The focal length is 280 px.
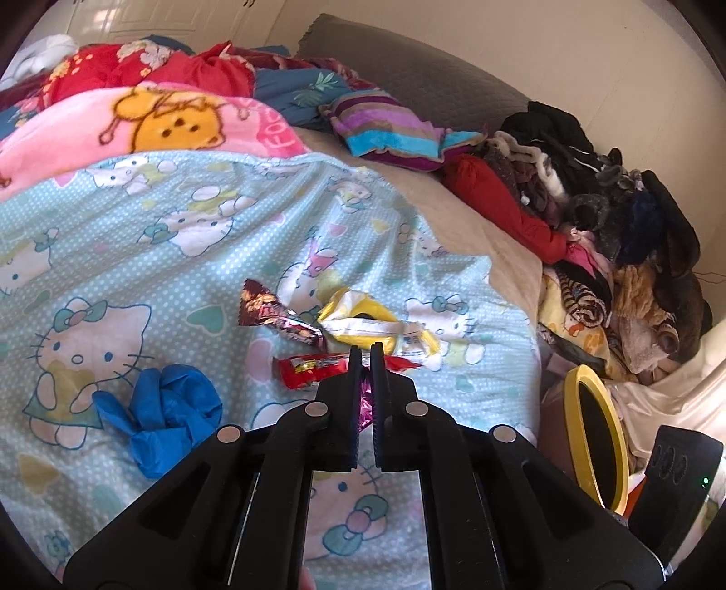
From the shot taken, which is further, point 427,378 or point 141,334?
point 427,378

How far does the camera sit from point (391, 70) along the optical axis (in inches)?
50.79

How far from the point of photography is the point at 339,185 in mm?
414

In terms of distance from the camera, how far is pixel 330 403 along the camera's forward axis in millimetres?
85

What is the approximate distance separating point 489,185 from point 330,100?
1.808 ft

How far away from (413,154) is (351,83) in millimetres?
711

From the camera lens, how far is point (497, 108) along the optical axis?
1133mm

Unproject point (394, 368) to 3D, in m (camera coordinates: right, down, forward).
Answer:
(0.025, 0.062, 0.212)

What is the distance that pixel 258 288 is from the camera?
18.0cm

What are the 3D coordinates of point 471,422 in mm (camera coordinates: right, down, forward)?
(98, 120, 217)

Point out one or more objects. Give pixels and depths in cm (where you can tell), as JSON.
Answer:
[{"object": "yellow-rimmed bin", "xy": [594, 435]}, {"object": "brown wrapper", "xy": [272, 313], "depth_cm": 18.1}, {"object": "thin pink-edged snack wrapper", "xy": [367, 392]}, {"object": "Hello Kitty bedsheet", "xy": [181, 254], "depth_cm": 20.8}, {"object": "blue glove", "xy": [163, 408], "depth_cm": 10.8}, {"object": "red wrapper", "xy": [311, 371], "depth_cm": 18.3}]

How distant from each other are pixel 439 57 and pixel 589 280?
4.725 ft

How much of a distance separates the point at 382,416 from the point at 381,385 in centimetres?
1.5

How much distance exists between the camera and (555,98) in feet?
3.463

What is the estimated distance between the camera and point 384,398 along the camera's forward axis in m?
0.084

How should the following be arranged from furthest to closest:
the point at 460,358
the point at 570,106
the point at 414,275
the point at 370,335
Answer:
1. the point at 570,106
2. the point at 414,275
3. the point at 460,358
4. the point at 370,335

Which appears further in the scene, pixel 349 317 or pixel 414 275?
pixel 414 275

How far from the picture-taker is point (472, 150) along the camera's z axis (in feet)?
2.636
